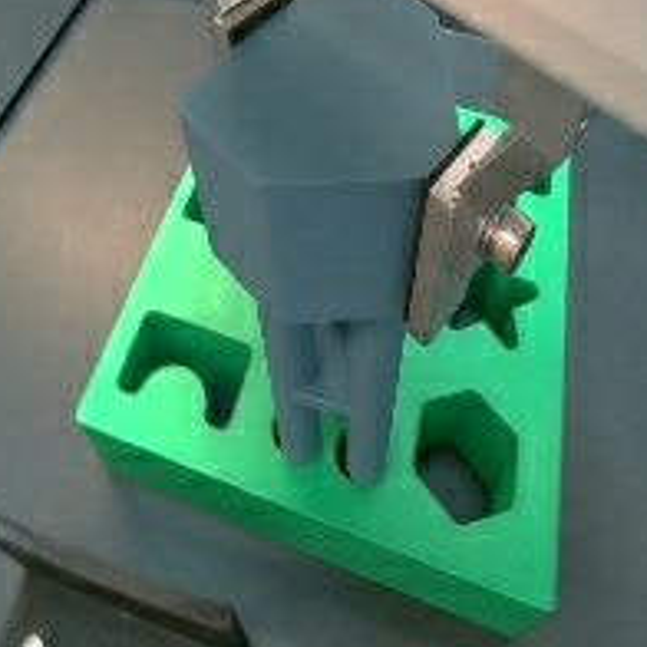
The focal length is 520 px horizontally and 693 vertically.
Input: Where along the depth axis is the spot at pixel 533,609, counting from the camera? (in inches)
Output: About 8.5 inches.
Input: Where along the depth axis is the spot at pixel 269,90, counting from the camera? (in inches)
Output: About 5.3 inches.
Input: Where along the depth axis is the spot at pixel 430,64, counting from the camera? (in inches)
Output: About 5.4 inches.
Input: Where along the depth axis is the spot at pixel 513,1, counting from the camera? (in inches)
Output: About 2.8 inches.
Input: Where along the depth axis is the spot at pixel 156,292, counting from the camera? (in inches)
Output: About 10.8 inches.
